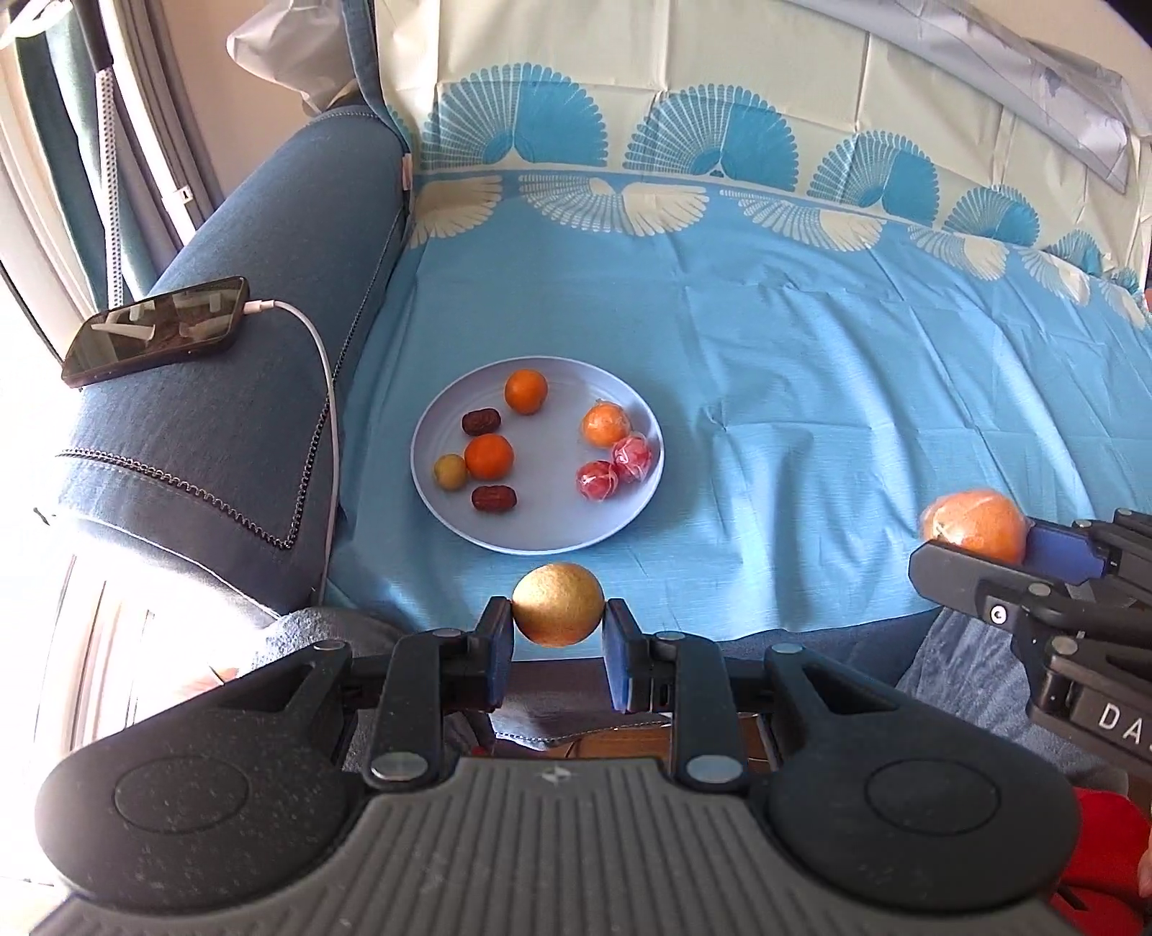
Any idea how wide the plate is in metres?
0.202 m
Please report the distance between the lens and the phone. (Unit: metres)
0.308 m
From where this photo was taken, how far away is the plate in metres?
0.407 m
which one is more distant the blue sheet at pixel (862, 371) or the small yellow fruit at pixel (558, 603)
the blue sheet
